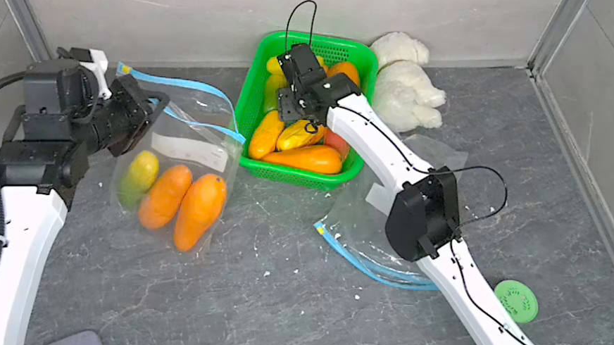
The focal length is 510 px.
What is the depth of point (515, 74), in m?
1.227
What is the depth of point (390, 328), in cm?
85.0
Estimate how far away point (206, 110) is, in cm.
81.4
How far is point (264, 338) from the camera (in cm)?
83.7
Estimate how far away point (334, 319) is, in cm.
86.0
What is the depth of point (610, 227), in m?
1.023
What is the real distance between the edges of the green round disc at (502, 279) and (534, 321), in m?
0.073
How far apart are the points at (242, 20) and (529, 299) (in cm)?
78.0
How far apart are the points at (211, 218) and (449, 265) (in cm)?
39.3
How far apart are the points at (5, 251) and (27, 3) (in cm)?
81.2
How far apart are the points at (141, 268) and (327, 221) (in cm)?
34.4
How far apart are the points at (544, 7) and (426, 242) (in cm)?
69.5
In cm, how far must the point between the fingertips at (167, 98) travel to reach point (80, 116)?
17.5
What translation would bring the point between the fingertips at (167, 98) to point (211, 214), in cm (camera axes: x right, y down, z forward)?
4.9, 19.8, 13.6
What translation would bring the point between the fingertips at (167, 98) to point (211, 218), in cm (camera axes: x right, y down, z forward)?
4.9, 20.6, 13.9
